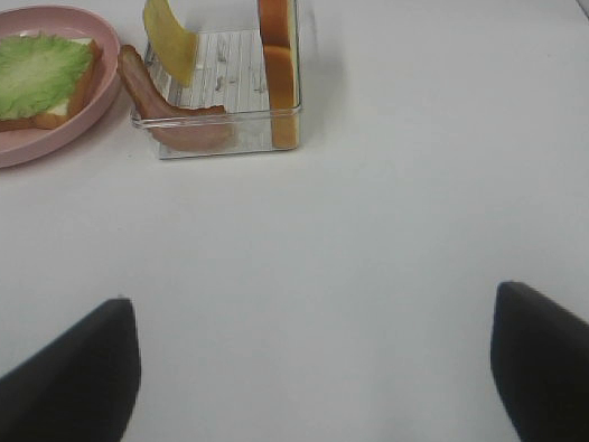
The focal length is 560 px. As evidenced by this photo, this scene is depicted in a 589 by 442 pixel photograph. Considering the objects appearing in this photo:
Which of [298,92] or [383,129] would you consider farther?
[383,129]

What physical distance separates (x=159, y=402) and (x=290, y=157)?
207mm

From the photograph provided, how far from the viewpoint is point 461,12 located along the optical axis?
549mm

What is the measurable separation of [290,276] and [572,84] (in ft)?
0.995

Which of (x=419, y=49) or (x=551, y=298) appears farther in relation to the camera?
(x=419, y=49)

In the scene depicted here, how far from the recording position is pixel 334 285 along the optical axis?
379 millimetres

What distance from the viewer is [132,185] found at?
0.448 m

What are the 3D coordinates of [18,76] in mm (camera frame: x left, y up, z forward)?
(242, 127, 493)

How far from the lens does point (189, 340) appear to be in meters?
0.365

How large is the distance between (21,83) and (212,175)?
19.2 centimetres

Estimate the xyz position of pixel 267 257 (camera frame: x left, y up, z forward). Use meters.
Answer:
(0.019, -0.026, 0.397)

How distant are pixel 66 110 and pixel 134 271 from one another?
170 mm

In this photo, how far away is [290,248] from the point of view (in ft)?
1.311

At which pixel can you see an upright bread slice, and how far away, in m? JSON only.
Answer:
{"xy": [276, 38], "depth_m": 0.380}

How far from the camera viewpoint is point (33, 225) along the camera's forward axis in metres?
0.431

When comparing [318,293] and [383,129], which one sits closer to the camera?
[318,293]

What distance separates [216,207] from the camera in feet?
1.403

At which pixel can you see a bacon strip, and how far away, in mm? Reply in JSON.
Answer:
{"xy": [166, 110], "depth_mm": 427}

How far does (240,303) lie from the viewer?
1.238 ft
